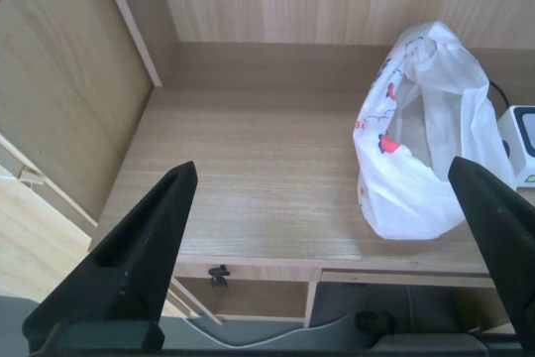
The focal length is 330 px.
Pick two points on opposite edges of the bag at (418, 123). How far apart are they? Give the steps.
Real size ≈ 29.5 cm
Endpoints: (396, 41), (448, 231)
Apparent size = sqrt((448 - 396)^2 + (231 - 41)^2) = 197 px
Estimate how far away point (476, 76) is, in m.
0.509
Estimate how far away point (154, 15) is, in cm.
58.3
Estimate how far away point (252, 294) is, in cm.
100.1
